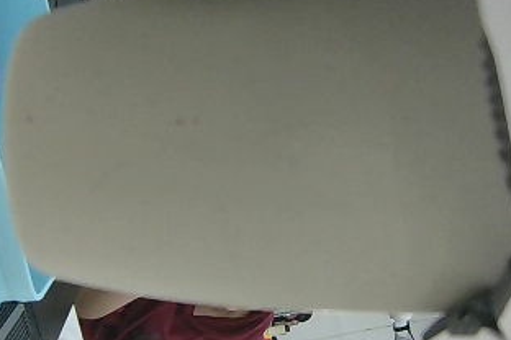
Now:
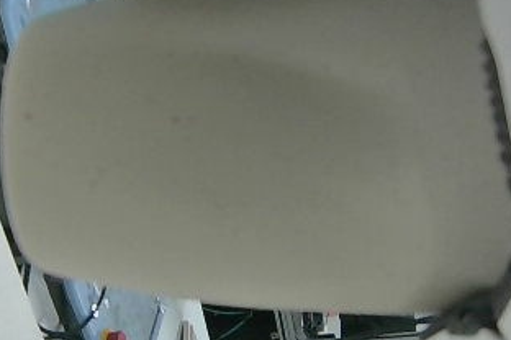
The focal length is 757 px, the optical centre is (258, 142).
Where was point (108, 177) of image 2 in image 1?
moved
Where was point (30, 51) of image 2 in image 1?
moved
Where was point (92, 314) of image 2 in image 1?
out of view
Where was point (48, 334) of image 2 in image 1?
out of view
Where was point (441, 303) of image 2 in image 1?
on the gripper
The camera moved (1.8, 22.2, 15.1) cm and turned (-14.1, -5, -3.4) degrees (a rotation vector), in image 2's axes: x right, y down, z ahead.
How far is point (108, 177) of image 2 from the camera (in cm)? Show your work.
Match in image 1: it moved, so can't triangulate
Estimated depth ~ 12.1 cm
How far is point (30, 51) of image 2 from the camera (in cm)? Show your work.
Match in image 1: it moved, so can't triangulate
Estimated depth ~ 13.0 cm
